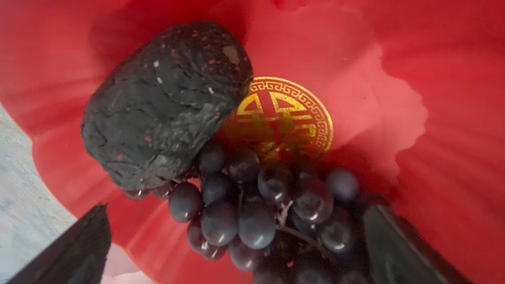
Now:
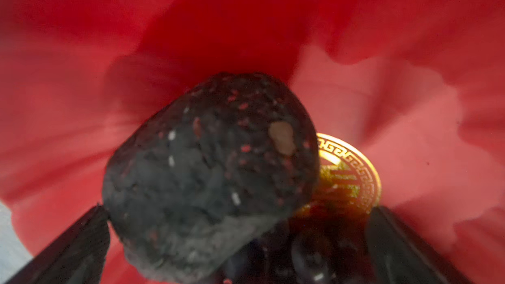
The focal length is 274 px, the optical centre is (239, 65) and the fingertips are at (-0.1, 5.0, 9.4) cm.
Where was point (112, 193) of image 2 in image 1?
[102, 121]
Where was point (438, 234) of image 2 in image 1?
[384, 167]
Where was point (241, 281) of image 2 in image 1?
[216, 202]
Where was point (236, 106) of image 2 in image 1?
[199, 39]
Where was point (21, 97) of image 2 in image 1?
[39, 41]
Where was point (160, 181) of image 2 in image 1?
[151, 96]
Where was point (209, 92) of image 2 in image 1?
[177, 33]
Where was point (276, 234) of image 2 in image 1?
[248, 170]
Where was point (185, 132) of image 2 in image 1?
[166, 59]
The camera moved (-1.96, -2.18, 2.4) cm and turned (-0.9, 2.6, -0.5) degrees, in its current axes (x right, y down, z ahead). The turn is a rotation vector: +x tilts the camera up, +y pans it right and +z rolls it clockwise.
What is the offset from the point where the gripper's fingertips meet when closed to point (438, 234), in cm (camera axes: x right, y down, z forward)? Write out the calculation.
In image 1: (384, 167)
Lens distortion: small
Without the rotation = (384, 167) rotated by (0.9, -2.6, 0.5) degrees = (367, 161)
Shift in y = 161 - 234 = -73 px
Pixels from centre = 161 - 65 = 96 px
Depth = (focal length × move down - pixels from centre × move ahead) / shift = (274 × (-2.18) - 96 × 2.4) / (-73) = (-597.32 - 230.4) / (-73) = -827.72 / (-73) = 11.3 cm
Right of the camera ≈ 8.3 cm
Down from the camera ≈ 6.5 cm
From the fingertips = (right, down, depth) - fingertips = (8.3, 6.5, 11.3) - (-0.1, 5.0, 9.4) = (8.4, 1.5, 1.9) cm
Is that point where the fingertips would close? no
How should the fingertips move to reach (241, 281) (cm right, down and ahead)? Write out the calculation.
In image 1: (216, 202)
Lens distortion: small
Without the rotation = (216, 202) rotated by (0.9, -2.6, 0.5) degrees = (202, 197)
Shift in y = 197 - 281 = -84 px
Pixels from centre = 197 - 65 = 132 px
Depth = (focal length × move down - pixels from centre × move ahead) / shift = (274 × (-2.18) - 132 × 2.4) / (-84) = (-597.32 - 316.8) / (-84) = -914.12 / (-84) = 10.9 cm
Right of the camera ≈ 0.1 cm
Down from the camera ≈ 8.1 cm
From the fingertips = (right, down, depth) - fingertips = (0.1, 8.1, 10.9) - (-0.1, 5.0, 9.4) = (0.2, 3.1, 1.5) cm
Is that point where the fingertips would close? no
